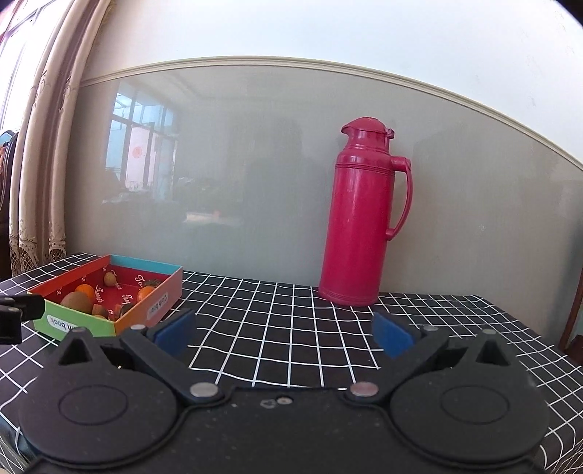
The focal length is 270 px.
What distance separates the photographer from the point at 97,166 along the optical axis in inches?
24.54

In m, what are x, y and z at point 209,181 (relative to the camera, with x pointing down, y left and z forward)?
(-0.160, 0.183, 0.622)

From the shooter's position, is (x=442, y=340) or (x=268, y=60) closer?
(x=442, y=340)

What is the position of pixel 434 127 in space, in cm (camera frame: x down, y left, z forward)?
(-30.8, -38.2, 57.1)

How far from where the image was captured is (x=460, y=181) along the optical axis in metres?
0.591

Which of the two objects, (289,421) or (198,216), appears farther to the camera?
(198,216)

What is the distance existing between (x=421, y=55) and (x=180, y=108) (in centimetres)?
67.4

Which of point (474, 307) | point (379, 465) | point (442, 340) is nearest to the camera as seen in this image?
point (379, 465)

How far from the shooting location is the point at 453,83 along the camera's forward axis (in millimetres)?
551

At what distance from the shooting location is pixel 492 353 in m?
0.066

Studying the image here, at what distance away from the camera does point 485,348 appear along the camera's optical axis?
0.069 metres

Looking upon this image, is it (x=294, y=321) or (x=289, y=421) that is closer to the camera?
(x=289, y=421)

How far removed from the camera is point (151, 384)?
0.178 feet

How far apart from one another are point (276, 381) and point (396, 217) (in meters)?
0.485

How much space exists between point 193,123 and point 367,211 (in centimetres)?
46.3

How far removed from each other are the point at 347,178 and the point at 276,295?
0.273m

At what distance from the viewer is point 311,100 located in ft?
1.897

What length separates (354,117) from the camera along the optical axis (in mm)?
581

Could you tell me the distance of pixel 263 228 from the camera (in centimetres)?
63.5

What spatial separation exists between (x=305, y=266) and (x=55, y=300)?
52.9cm

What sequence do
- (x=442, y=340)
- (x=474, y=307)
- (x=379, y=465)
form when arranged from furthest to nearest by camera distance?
(x=474, y=307) → (x=442, y=340) → (x=379, y=465)

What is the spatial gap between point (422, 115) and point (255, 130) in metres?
0.425

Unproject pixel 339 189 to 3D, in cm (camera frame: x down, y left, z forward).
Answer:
(-11.8, -10.7, 52.8)
